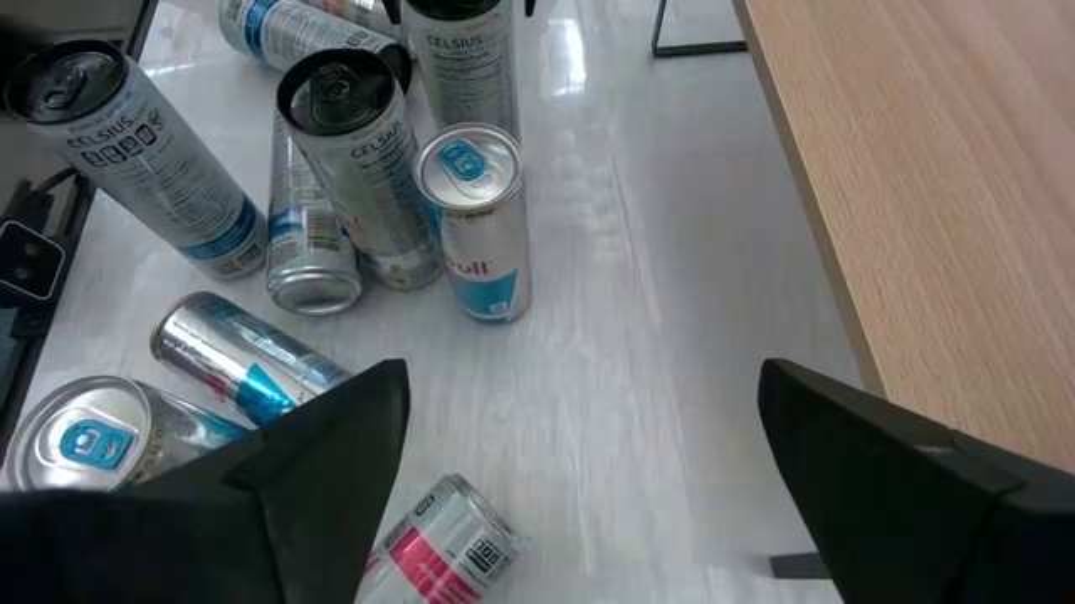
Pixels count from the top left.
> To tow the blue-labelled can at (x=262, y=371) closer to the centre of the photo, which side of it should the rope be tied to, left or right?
right
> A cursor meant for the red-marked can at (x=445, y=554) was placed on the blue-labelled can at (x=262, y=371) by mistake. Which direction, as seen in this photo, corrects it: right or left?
right
